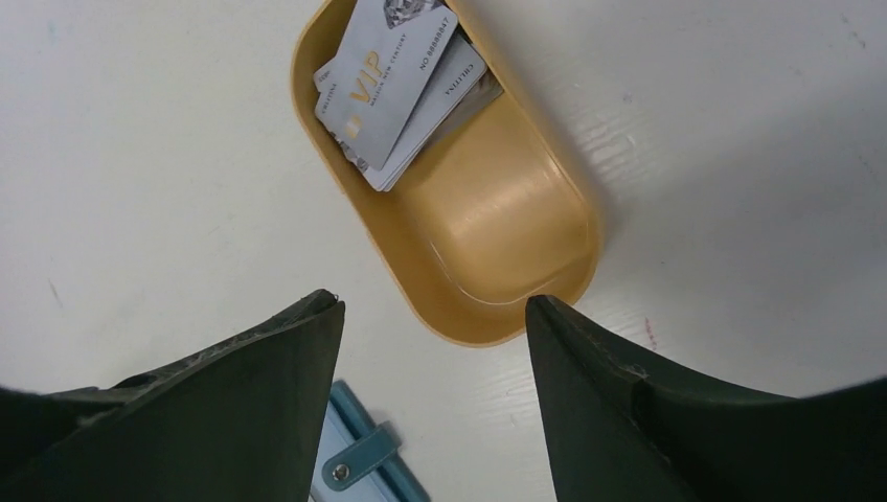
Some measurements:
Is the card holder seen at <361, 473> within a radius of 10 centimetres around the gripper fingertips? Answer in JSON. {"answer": false}
